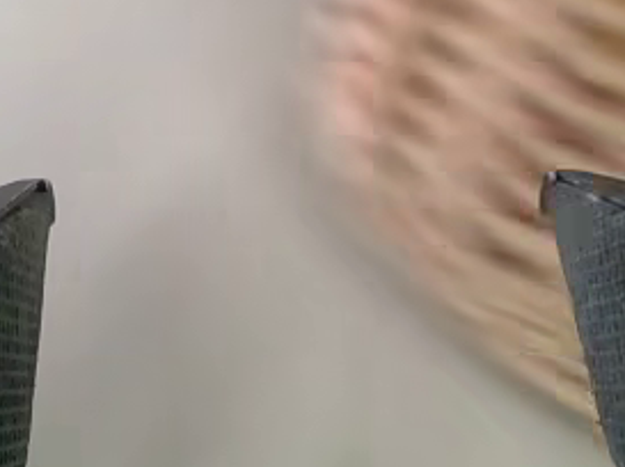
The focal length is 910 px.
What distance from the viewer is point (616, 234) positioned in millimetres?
92

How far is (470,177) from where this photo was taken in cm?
16.6

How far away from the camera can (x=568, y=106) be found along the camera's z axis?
0.151 m

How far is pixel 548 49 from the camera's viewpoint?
0.151 metres

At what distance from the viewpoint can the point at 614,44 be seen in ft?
0.475

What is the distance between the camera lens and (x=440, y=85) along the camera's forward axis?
165 millimetres
